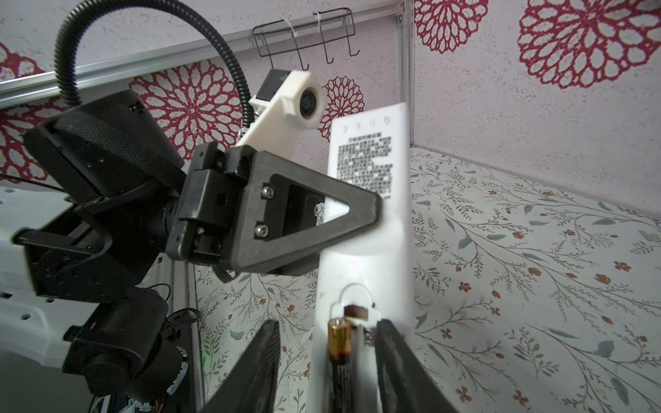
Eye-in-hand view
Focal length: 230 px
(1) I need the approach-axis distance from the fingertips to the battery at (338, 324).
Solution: It's 0.8cm.
